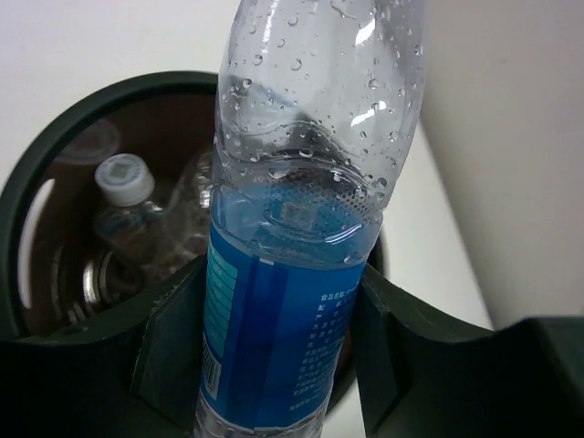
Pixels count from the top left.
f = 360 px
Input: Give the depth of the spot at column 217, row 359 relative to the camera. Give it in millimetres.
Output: about 111 millimetres
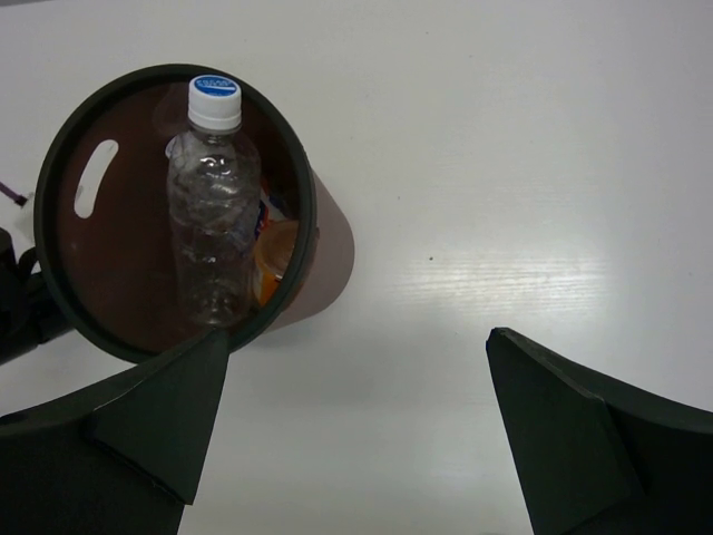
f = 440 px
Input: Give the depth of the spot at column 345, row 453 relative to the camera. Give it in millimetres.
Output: about 495 millimetres
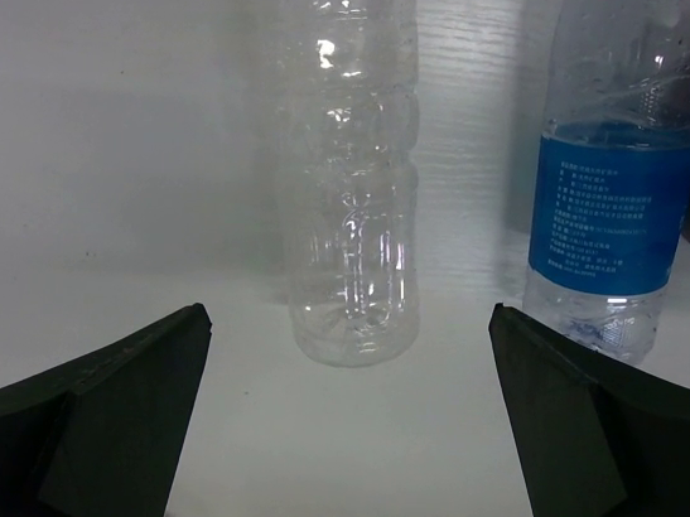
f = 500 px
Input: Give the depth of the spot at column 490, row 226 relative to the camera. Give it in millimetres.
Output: about 258 millimetres
